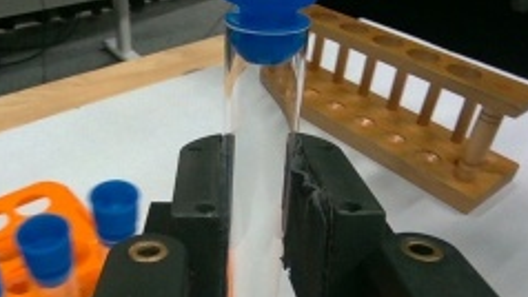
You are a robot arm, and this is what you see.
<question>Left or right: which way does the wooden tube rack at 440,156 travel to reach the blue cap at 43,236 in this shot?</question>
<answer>left</answer>
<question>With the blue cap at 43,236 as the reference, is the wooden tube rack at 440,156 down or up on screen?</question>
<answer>up</answer>
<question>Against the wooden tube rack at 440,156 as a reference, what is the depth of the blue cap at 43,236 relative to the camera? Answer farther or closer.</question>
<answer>closer</answer>
